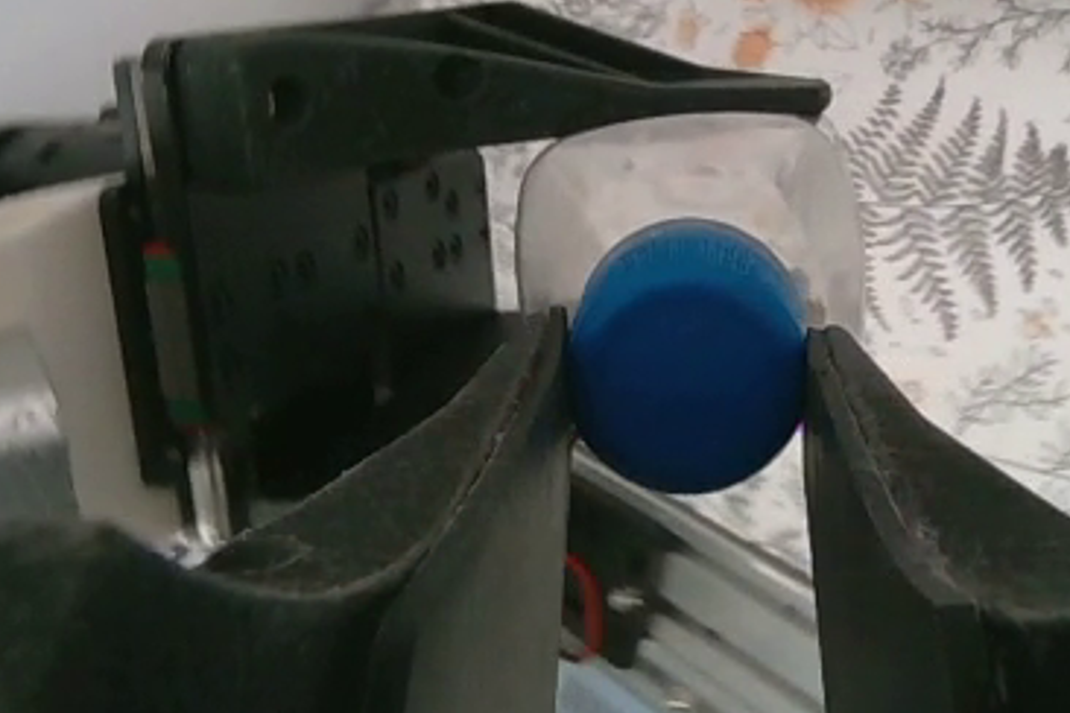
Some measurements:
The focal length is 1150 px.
Q1. Is the width of the blue cap @ (691,311) under 6 cm?
A1. yep

Q2. With the wrist camera held in place, toward which side should the bottle be moved to centre it horizontally in the image?
A2. left

